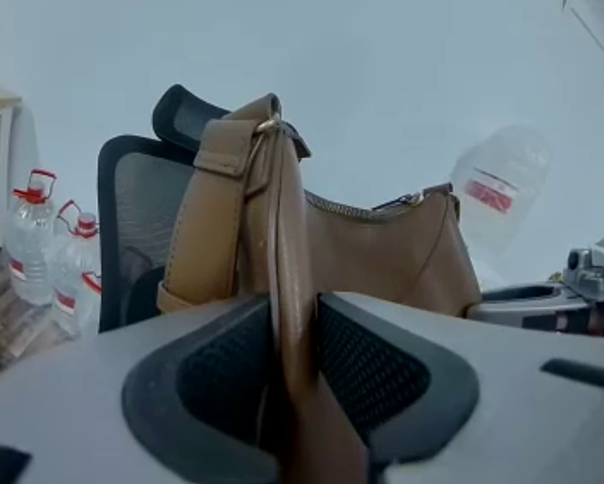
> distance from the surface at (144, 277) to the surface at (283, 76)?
686 mm
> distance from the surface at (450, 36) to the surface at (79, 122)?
1387 mm
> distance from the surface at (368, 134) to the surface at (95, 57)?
1007 mm
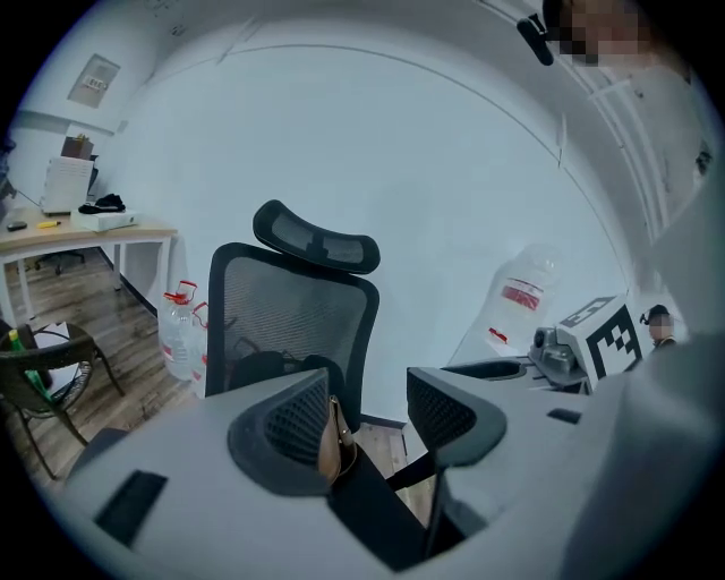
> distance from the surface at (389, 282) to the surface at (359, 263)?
296 mm
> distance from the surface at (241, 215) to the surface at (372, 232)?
622 mm
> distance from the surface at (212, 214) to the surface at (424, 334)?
1243 mm
